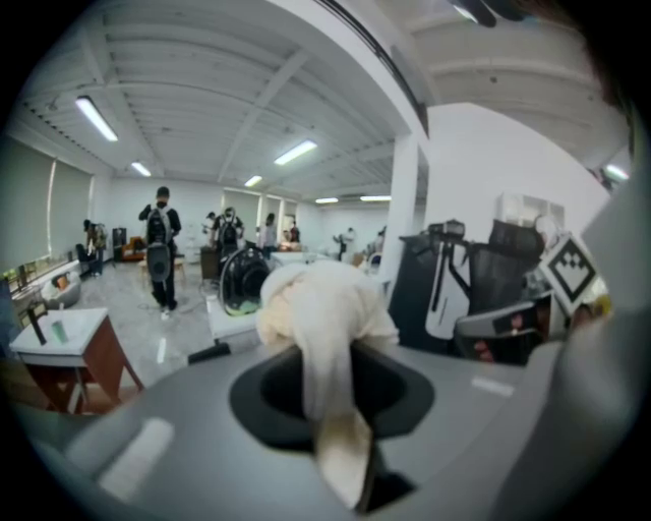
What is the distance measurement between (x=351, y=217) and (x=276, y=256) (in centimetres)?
342.2

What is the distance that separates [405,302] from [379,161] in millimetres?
2948

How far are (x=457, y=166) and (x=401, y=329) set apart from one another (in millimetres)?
2587

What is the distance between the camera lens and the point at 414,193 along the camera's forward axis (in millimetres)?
1647

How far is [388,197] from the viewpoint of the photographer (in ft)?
14.266

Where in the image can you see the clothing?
(320, 306)

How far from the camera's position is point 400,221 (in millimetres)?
1656

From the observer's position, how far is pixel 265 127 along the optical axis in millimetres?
1945

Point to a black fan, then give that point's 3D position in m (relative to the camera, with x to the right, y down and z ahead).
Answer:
(239, 280), at (-0.437, 0.096, 0.703)

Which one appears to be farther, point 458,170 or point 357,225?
point 357,225

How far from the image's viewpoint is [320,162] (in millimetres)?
3291

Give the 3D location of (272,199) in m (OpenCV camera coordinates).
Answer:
(-1.953, -2.189, 5.075)

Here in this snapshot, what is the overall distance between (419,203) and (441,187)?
2.255 m

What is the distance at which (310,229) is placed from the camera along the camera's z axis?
606.2 cm

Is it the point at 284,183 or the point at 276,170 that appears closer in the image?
the point at 276,170

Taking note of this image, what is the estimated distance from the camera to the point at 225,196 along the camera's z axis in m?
4.289

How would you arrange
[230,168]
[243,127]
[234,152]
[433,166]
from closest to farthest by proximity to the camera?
1. [243,127]
2. [433,166]
3. [234,152]
4. [230,168]

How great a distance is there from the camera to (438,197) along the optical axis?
6.658ft

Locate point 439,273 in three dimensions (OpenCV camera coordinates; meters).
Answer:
(0.887, 0.094, 1.043)
